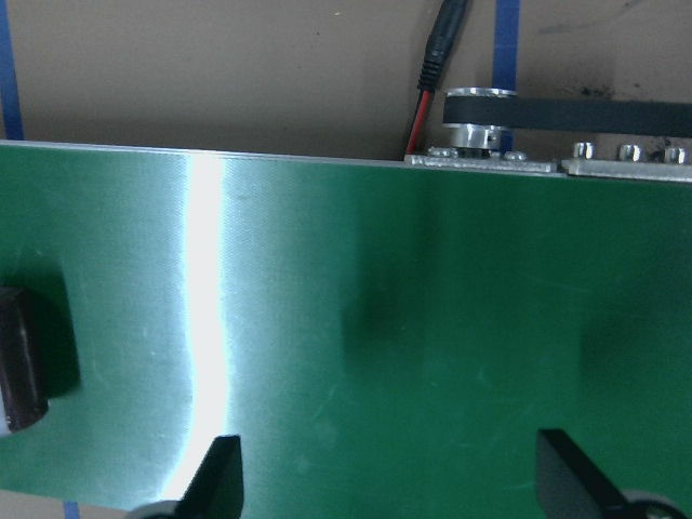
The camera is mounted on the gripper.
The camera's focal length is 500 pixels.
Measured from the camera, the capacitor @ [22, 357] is 19 cm away.
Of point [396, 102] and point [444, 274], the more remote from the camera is point [396, 102].
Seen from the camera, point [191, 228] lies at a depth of 18 cm.
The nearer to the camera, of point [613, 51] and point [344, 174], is point [344, 174].
